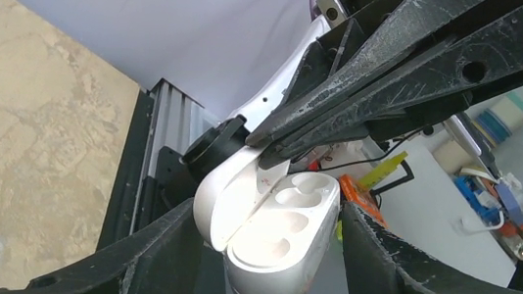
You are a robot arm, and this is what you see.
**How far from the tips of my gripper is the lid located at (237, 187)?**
roughly 3.2 centimeters

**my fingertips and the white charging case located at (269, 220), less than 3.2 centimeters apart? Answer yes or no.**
yes

